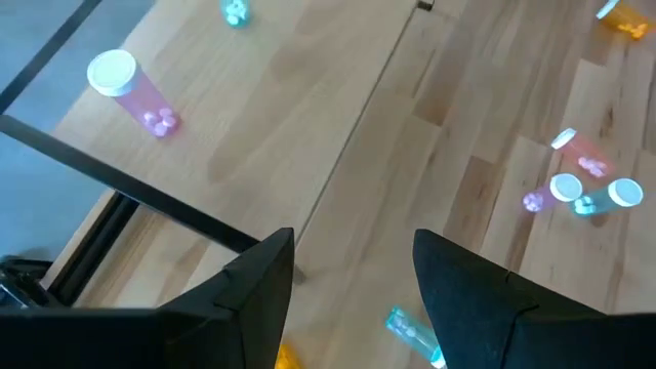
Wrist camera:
Compute the up-down displacement of the pink bottle located at x=117, y=77 from the gripper's pointing axis in the tool frame. A rough figure will do.
Answer: up: 5 cm
Lateral offset direction of the pink bottle located at x=117, y=77 relative to the TCP: left or right?
Answer: left
Quick check: fingertips to the pink bottle located at x=117, y=77, along the approach axis, how far? A rough figure will do.
Answer: 9 cm
